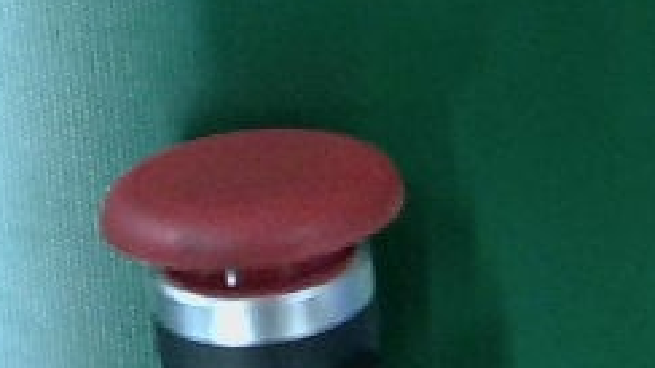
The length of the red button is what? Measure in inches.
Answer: 1.6
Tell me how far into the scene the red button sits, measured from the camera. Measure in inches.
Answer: 6.2
